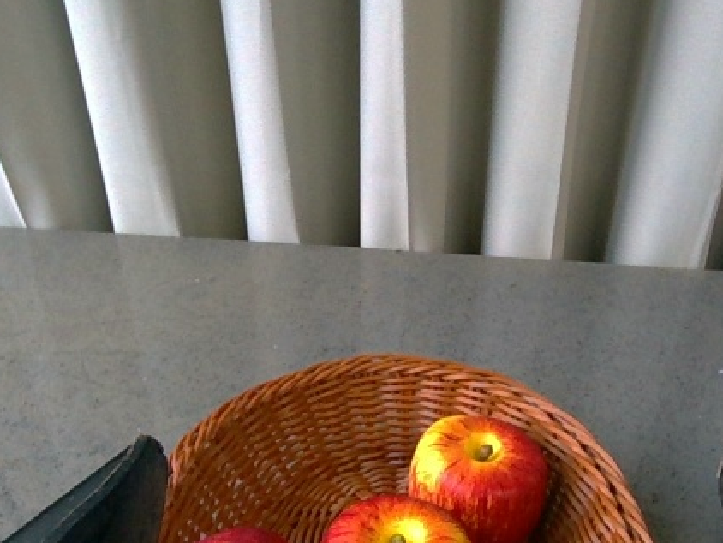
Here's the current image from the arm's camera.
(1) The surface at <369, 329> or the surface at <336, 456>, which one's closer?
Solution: the surface at <336, 456>
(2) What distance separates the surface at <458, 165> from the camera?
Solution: 26.7 in
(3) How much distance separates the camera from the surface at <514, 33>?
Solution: 23.5 in
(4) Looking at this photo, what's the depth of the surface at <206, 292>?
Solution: 25.5 in
